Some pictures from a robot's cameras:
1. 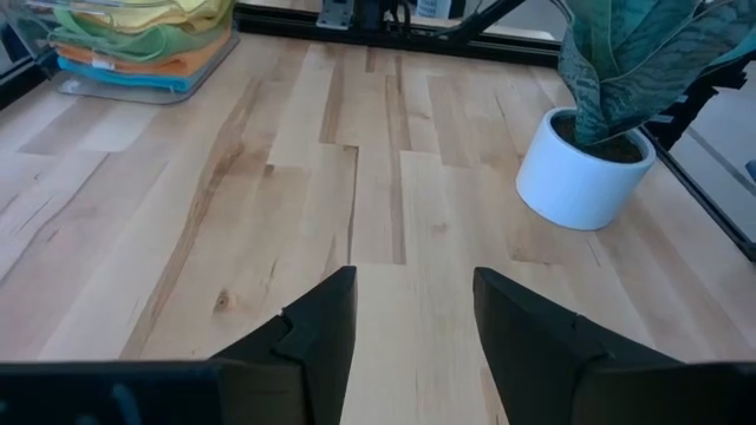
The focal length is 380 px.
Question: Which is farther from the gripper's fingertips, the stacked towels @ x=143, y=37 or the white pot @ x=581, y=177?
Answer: stacked towels

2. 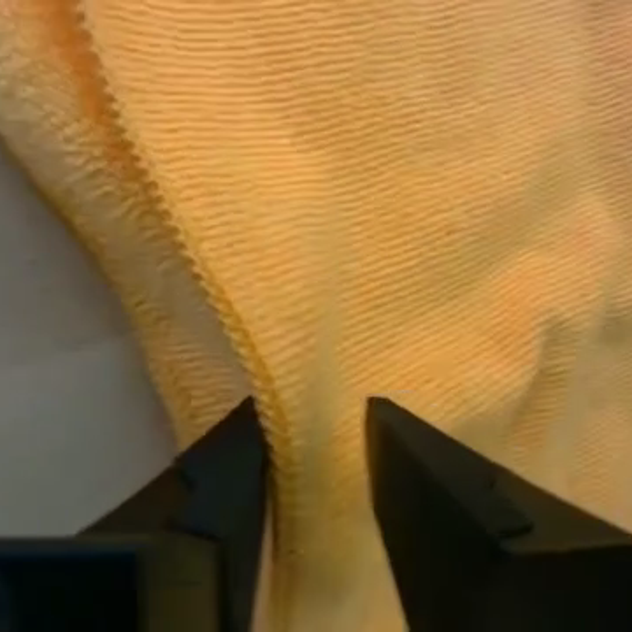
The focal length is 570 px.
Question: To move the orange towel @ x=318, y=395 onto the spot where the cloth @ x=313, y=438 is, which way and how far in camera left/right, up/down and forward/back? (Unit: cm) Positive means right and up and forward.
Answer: -0.1, -0.8, -0.5

